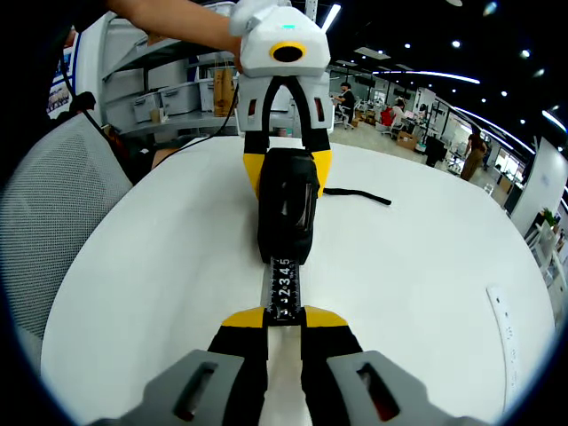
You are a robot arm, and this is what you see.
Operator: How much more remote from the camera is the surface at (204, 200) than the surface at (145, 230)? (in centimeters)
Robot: 5.2 cm
